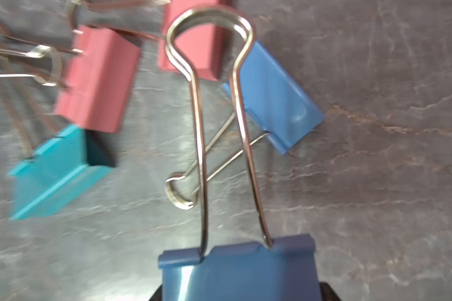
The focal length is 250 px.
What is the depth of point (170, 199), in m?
0.16
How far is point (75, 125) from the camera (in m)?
0.15
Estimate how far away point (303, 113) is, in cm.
13.2
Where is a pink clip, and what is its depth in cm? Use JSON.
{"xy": [102, 69], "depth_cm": 14.0}
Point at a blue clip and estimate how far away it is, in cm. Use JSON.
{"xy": [72, 161], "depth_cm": 14.1}
